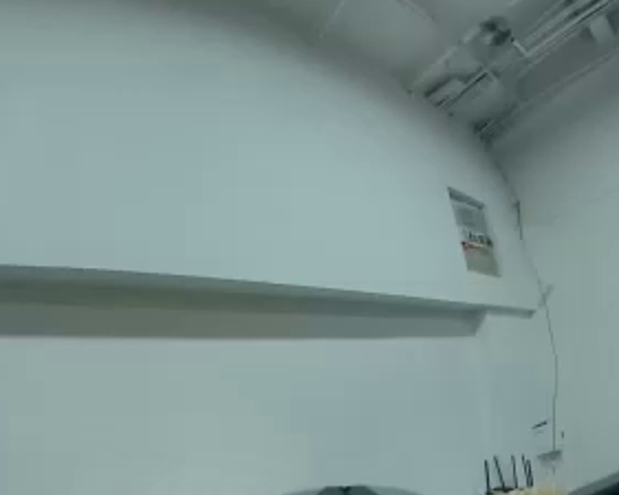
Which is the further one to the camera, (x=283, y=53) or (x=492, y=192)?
(x=492, y=192)

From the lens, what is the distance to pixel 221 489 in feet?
2.762

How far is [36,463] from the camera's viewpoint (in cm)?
64.0

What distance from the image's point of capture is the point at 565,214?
1953 millimetres

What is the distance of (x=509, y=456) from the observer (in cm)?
146.2

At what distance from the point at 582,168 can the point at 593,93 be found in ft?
1.851

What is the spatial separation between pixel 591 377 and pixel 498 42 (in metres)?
2.199

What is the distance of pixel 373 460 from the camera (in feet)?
3.684

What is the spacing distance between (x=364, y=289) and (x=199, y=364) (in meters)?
0.645

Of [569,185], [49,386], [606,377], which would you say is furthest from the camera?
[569,185]

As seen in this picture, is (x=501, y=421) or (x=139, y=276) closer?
(x=139, y=276)

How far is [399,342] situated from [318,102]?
1155mm

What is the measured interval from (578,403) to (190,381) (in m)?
2.292

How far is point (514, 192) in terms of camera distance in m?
2.305

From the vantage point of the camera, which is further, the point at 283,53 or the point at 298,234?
the point at 283,53

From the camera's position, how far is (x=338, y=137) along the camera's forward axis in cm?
148.4

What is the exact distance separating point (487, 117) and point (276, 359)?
2401 mm

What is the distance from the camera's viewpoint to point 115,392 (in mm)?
826

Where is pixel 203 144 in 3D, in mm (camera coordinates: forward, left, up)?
(1118, 355, 356)

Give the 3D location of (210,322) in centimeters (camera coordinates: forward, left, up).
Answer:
(104.9, 32.7, -23.8)

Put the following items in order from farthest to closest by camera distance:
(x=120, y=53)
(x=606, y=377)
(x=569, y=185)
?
(x=569, y=185) > (x=606, y=377) > (x=120, y=53)

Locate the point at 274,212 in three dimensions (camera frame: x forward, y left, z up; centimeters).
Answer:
(115.7, 12.1, 12.2)

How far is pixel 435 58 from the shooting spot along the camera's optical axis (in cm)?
196.2
